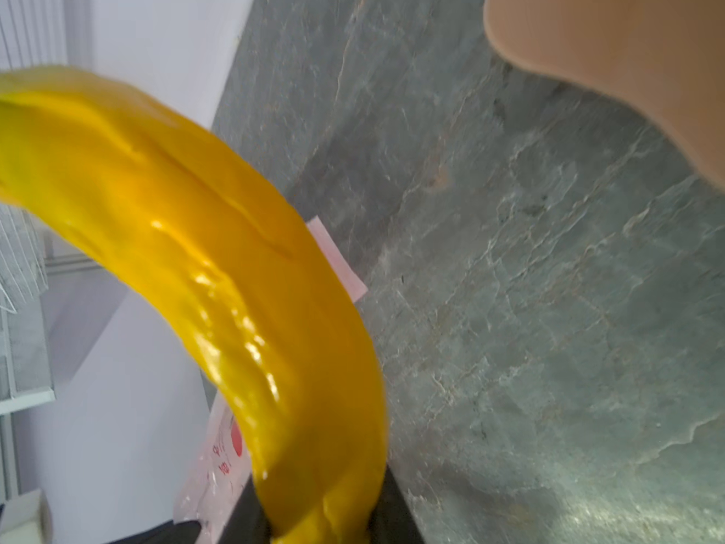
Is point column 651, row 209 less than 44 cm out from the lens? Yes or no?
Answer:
Yes
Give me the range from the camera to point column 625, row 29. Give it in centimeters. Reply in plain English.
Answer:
14.4 cm or so.
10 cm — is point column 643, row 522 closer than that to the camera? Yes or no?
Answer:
No
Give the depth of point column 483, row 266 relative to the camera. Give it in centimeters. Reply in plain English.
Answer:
Looks like 24.6 cm.
